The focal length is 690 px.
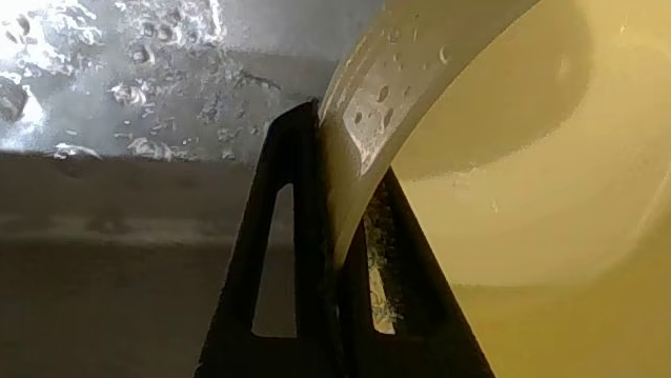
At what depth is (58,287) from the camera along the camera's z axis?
372mm

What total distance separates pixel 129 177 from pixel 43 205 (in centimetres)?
5.1

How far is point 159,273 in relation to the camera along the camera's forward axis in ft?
1.33

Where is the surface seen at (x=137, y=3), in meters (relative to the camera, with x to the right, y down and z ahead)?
(-0.100, -0.093, 0.332)

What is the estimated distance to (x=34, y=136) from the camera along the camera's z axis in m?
0.35

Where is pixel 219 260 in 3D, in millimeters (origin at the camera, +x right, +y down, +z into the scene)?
(-73, 44, 423)

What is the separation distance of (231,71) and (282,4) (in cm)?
4.5

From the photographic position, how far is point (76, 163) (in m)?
0.37

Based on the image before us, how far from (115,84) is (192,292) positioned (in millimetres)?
130

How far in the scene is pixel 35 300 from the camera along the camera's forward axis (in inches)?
14.15

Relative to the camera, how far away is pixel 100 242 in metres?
0.40

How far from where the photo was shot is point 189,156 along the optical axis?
390 mm

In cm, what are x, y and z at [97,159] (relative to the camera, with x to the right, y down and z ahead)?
(-13.3, -1.6, 36.9)

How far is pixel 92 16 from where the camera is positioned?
0.33 m

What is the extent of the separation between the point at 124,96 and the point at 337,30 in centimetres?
12.3

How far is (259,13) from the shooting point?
1.183 feet

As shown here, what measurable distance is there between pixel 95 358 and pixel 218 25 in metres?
0.18

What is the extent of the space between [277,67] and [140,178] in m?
0.10
